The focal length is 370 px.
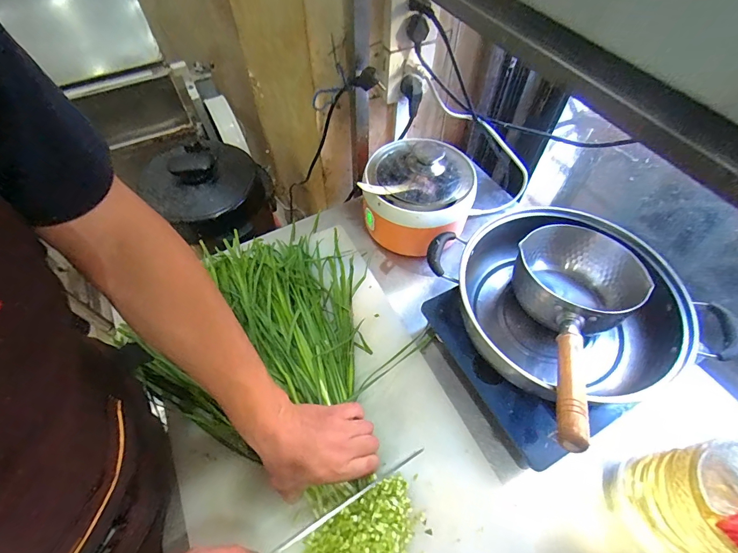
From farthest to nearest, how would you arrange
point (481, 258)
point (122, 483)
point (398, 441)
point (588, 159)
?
1. point (588, 159)
2. point (481, 258)
3. point (398, 441)
4. point (122, 483)

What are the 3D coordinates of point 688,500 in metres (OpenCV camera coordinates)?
(0.302, 0.212, 0.360)

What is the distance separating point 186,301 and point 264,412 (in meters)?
0.135

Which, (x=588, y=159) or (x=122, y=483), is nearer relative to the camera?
(x=122, y=483)

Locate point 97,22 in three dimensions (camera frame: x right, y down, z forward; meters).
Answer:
(-0.720, -0.672, 0.967)

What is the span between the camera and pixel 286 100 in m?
0.725

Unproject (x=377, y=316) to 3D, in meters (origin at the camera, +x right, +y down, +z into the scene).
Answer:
(0.013, 0.064, 0.593)

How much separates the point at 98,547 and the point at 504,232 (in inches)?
22.80

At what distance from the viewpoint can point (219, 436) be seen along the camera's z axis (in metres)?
0.484

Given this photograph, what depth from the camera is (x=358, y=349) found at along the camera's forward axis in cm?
56.2

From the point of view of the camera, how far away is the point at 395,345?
22.36 inches

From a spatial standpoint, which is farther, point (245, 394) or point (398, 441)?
point (398, 441)

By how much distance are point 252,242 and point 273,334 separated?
0.218 metres

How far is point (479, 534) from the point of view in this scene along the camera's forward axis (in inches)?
17.27

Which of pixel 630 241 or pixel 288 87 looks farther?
pixel 288 87

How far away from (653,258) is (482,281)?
21.7 centimetres

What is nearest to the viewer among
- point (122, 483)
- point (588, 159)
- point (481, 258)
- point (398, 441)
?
point (122, 483)

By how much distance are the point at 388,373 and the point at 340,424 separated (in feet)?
0.417

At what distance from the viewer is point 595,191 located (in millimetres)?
651

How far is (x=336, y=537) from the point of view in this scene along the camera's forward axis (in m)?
0.420

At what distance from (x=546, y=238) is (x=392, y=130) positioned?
0.350 metres

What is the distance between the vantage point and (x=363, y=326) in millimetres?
582

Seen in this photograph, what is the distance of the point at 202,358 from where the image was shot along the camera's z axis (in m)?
0.350
